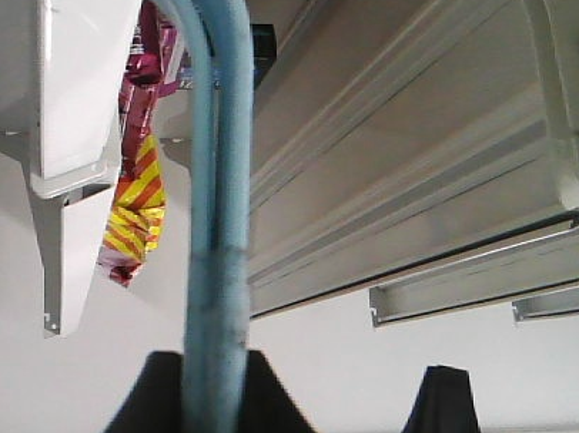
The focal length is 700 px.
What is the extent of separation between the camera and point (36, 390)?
1.168 metres

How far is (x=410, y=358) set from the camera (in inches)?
54.36

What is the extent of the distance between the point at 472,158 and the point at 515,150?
4.2 cm

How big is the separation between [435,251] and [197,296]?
49.0 cm

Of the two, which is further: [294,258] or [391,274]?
[294,258]

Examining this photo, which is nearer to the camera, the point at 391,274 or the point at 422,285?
the point at 391,274

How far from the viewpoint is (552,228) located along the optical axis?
0.448 m

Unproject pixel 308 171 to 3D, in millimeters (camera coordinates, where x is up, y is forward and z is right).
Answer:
(56, 878, 24)

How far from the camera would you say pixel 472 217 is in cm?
53.8

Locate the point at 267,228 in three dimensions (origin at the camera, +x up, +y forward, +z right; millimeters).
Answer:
(-18, 1024, -32)

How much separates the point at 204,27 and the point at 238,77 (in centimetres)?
1.1

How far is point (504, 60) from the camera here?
0.501 m

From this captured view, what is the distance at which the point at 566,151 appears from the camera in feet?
1.375

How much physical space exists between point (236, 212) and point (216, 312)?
0.58 inches

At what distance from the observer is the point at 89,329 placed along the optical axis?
1.204 meters

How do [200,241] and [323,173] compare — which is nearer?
[200,241]

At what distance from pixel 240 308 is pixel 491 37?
0.467 metres

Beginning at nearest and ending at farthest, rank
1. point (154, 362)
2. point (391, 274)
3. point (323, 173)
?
point (154, 362) → point (391, 274) → point (323, 173)

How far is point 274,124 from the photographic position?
0.971 m

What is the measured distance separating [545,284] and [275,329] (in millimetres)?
544

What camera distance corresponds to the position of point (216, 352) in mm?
95

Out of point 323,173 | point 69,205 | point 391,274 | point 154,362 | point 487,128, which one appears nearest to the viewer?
point 154,362

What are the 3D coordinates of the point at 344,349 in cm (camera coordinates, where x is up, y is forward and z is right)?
(-25.2, 134.0, 10.3)
